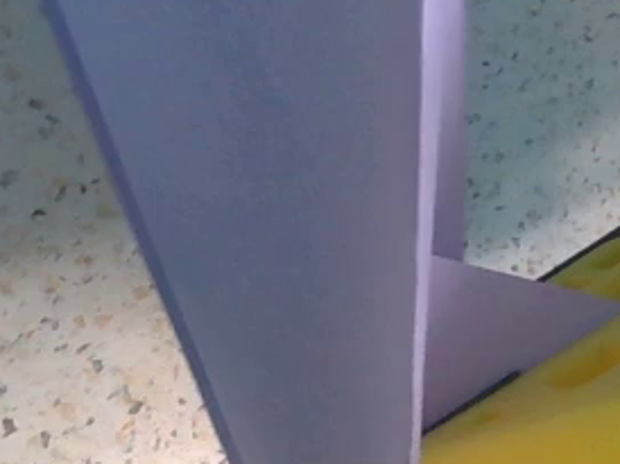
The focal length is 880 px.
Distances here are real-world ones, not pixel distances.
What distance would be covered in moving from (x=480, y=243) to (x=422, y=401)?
12.5 cm

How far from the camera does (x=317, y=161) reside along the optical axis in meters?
0.111

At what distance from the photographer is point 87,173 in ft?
0.587

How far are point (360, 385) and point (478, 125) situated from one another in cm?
13.4

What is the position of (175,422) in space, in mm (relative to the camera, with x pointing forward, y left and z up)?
(184, 28, -40)

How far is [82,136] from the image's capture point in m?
0.179

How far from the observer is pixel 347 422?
0.111 metres

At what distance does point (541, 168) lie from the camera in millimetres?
240

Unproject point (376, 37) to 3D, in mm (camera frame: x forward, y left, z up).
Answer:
(108, -8, 23)

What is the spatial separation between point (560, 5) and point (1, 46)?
150mm

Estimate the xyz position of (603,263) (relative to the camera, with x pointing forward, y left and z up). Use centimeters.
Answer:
(13.8, -4.7, -0.5)

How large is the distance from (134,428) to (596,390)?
0.114 meters

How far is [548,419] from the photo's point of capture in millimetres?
89

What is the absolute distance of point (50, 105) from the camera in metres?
0.176

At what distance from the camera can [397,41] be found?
10.8 cm

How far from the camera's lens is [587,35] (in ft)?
0.826
